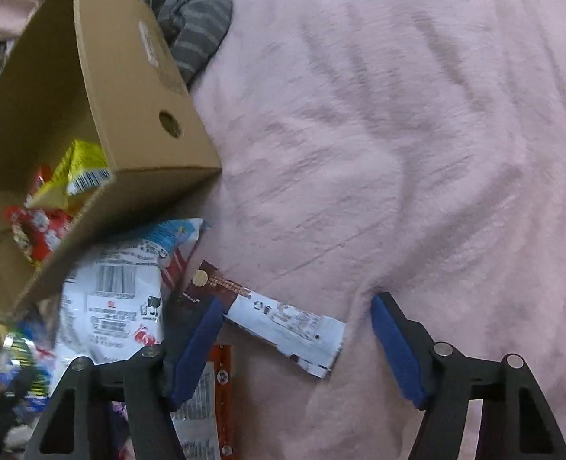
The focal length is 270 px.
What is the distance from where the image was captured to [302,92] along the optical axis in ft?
0.47

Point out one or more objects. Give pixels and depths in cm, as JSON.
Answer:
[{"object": "slim wafer packet", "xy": [281, 322], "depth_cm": 11.7}]

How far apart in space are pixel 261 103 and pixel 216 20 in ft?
0.35

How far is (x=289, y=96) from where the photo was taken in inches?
5.80

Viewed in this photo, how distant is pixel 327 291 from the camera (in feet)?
0.41

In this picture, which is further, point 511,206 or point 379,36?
point 379,36

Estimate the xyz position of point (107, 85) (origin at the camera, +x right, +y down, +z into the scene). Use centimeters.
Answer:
(-7.8, -6.3, 8.6)

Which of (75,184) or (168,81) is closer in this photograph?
(75,184)

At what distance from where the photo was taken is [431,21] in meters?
0.11

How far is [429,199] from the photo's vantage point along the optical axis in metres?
0.11

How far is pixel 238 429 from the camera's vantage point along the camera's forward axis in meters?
0.13

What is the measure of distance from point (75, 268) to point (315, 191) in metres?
0.14

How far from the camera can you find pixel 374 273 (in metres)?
0.11

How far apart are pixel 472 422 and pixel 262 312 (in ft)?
0.41

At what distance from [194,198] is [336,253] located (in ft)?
0.32

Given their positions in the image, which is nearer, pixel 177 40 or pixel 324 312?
pixel 324 312

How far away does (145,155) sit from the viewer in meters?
0.10

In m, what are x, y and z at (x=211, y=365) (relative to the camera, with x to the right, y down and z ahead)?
(-0.035, 0.065, 0.114)
